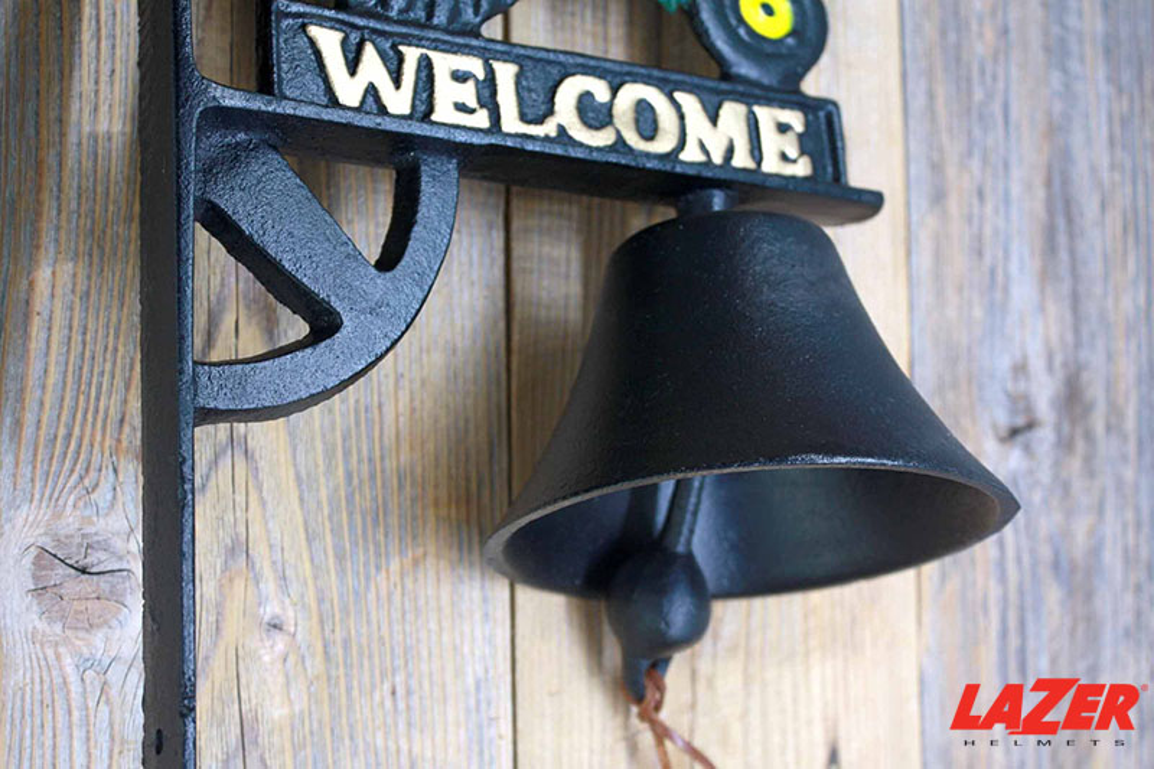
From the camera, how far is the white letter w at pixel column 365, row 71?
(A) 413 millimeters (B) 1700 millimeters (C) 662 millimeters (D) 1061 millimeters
A
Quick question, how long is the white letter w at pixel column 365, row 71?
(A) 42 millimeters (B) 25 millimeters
B
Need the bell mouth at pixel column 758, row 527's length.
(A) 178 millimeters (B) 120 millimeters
B
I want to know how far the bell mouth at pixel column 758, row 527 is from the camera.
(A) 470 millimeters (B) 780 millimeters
A
